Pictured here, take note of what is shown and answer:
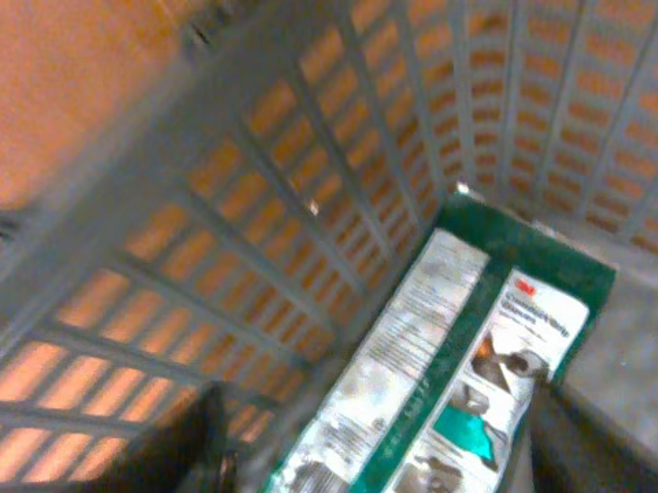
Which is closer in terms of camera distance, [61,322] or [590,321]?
[61,322]

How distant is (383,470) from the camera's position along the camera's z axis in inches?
11.82

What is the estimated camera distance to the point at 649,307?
305mm

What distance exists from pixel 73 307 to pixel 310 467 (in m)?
0.208

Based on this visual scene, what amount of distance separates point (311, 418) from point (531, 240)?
214mm

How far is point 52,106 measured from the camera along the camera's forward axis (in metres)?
0.282

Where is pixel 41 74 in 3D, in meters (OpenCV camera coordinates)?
(-0.166, -0.100, 0.271)

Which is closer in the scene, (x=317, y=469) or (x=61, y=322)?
(x=61, y=322)

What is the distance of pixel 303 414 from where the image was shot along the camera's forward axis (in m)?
0.337

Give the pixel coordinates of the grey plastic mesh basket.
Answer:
(272, 178)

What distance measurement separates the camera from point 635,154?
24.6 centimetres

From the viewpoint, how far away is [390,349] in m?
0.334

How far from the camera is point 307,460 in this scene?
12.56 inches

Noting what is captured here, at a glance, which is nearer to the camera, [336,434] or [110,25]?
[110,25]

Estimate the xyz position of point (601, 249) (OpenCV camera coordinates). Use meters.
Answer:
(0.206, 0.003, 0.318)

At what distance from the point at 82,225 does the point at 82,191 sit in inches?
0.52

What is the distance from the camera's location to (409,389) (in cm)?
31.8

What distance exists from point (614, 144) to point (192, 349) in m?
0.269
